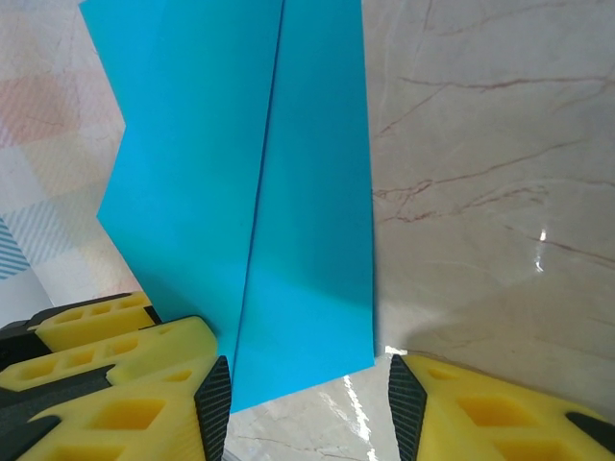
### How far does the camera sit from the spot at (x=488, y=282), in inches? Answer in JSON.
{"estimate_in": 2.7}

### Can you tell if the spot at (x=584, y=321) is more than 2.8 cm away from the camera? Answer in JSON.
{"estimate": true}

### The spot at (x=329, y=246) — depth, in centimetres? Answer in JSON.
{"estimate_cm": 9.1}

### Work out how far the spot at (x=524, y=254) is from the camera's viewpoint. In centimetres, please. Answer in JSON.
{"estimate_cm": 6.3}

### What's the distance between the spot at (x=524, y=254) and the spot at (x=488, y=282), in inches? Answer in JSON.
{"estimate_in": 0.4}

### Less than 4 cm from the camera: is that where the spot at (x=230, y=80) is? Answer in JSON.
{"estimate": false}

